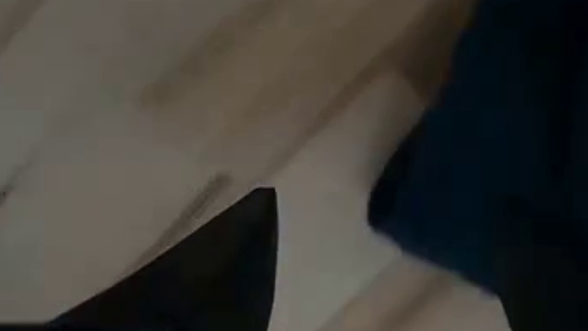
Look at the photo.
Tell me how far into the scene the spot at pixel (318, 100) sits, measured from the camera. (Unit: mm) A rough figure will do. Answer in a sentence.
The distance from the camera to the spot at pixel (318, 100) comes out to 141 mm.
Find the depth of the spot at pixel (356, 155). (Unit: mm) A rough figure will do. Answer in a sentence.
The camera is separated from the spot at pixel (356, 155) by 146 mm.
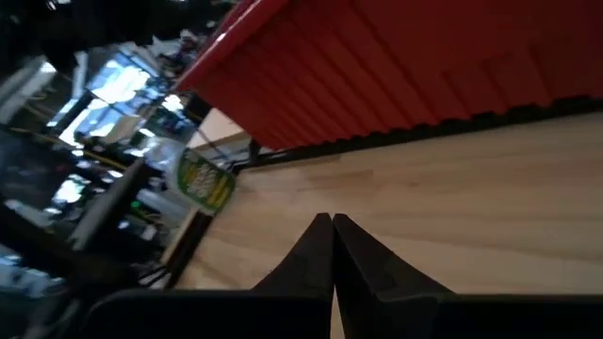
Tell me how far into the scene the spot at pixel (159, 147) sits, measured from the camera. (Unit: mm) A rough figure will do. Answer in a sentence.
The distance from the camera to the spot at pixel (159, 147) comes out to 619 mm.
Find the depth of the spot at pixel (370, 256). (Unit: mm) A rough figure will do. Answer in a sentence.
The camera is separated from the spot at pixel (370, 256) by 72 mm.
